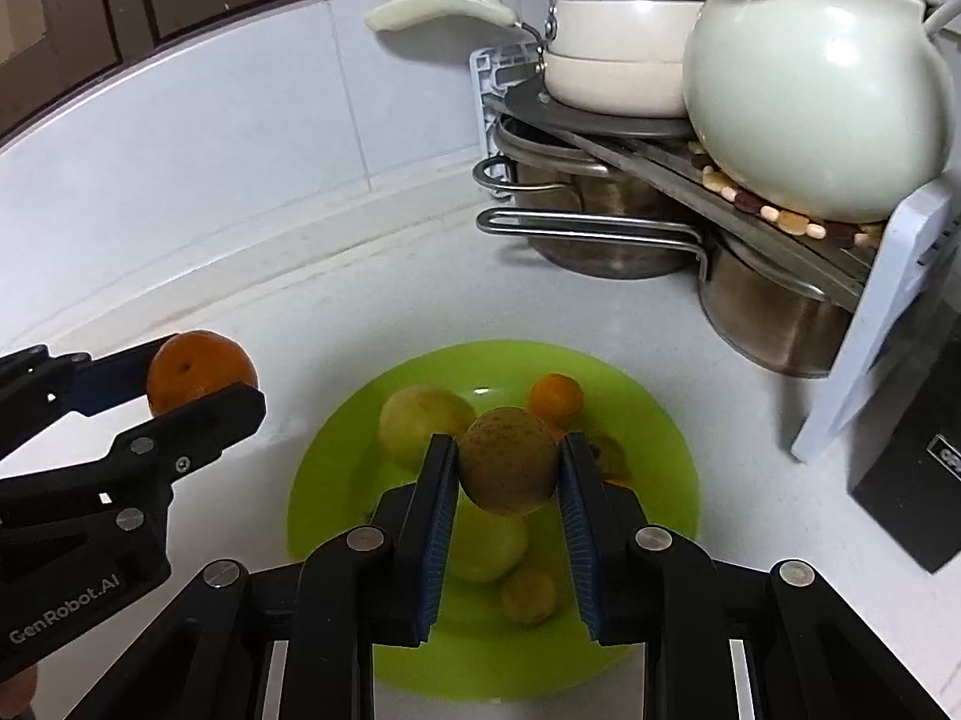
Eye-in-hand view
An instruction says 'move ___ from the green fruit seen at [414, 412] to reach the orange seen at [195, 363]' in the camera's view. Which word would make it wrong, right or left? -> Right
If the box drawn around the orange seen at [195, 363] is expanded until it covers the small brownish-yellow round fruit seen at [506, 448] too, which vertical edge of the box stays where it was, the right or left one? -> Left
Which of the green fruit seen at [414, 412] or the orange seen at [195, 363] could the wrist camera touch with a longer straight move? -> The green fruit
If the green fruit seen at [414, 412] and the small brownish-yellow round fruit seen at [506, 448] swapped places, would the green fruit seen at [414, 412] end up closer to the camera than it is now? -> Yes
